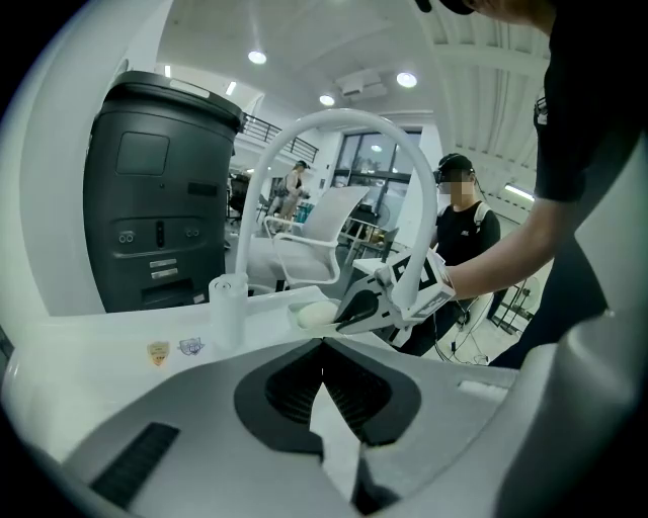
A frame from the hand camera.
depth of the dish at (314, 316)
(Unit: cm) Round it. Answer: Roughly 27 cm.
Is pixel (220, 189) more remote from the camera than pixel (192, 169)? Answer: yep
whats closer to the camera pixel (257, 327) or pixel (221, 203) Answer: Pixel (257, 327), by the look of it.
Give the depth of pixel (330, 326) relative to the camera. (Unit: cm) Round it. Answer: It's roughly 26 cm from the lens.
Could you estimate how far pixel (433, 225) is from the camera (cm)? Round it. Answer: Its depth is about 13 cm.
